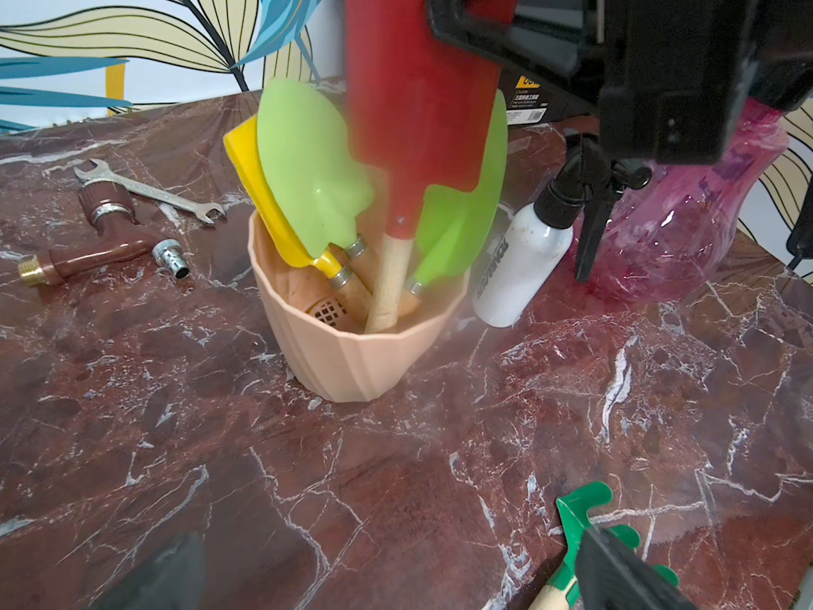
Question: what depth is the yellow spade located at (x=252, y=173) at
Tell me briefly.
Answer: Roughly 22.4 centimetres from the viewpoint.

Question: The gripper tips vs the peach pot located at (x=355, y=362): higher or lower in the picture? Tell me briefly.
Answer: In the picture, the gripper tips appear lower than the peach pot located at (x=355, y=362).

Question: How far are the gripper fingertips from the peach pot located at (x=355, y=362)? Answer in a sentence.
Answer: Distance is 14.2 centimetres.

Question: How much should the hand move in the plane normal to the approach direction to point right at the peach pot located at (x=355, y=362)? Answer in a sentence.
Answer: You'd move 1.9 centimetres left and 3.7 centimetres down.

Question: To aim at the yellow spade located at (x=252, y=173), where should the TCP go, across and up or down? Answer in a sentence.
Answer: Move 7.7 centimetres left and 5.8 centimetres up.

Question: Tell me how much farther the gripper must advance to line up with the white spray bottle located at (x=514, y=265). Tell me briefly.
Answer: The white spray bottle located at (x=514, y=265): 24.9 centimetres.

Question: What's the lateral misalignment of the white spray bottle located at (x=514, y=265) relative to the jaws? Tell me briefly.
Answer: 10.5 centimetres right, more or less.

